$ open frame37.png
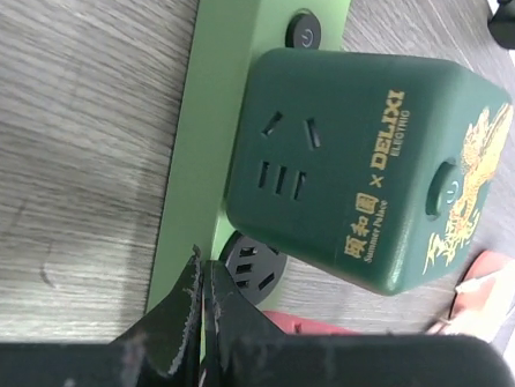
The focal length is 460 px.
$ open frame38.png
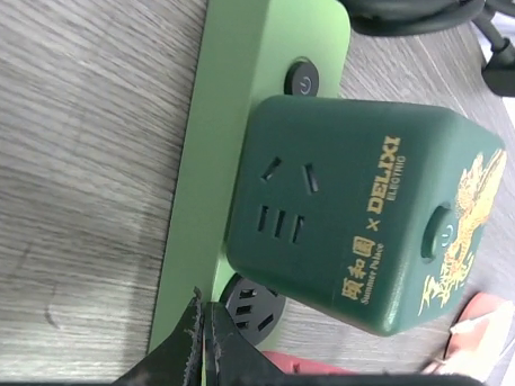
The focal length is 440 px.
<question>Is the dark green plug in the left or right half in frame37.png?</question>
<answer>Right</answer>
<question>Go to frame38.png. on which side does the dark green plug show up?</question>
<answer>Right</answer>
